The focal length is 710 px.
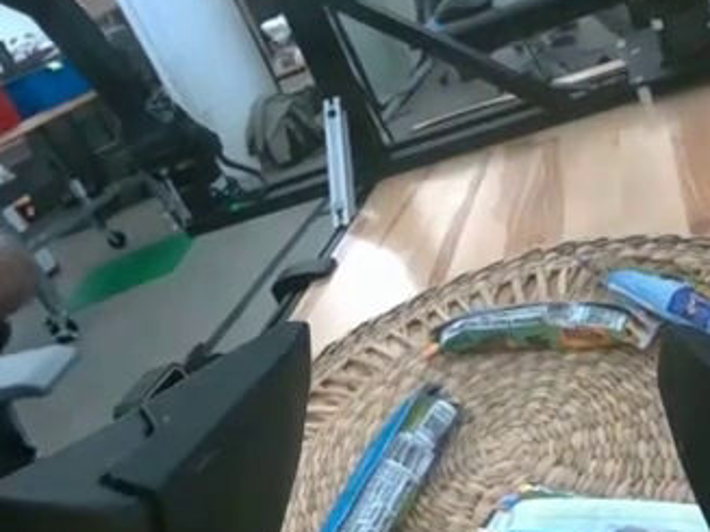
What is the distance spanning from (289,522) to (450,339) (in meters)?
0.137

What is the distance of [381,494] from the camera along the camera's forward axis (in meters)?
0.318

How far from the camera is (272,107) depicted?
3847 millimetres

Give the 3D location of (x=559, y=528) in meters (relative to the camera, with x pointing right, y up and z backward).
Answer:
(0.077, -0.098, -0.262)

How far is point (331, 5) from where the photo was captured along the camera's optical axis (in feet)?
2.428

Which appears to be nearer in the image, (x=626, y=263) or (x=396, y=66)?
(x=626, y=263)

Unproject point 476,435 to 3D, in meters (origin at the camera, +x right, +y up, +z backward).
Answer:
(0.062, -0.085, -0.355)

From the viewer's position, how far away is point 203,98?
359.3 cm

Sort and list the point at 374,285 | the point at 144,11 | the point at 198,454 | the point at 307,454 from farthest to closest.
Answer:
the point at 144,11 > the point at 374,285 > the point at 307,454 > the point at 198,454

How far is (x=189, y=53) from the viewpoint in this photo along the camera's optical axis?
351.5 centimetres

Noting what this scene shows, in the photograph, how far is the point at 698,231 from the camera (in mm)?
435

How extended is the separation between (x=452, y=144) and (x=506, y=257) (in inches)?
11.98

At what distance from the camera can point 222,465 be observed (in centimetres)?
7.2

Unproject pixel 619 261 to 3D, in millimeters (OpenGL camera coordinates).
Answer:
(168, 3, -433)

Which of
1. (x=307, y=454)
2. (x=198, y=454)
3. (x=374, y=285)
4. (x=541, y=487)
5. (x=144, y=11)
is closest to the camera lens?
(x=198, y=454)

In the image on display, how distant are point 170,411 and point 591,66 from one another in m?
0.796

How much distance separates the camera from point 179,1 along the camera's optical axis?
344.2 cm

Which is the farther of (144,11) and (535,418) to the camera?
(144,11)

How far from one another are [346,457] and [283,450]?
30.5 cm

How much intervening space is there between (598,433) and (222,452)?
284 mm

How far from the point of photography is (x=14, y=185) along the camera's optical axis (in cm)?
333.0

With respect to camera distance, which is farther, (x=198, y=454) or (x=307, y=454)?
(x=307, y=454)

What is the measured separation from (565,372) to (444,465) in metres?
0.081
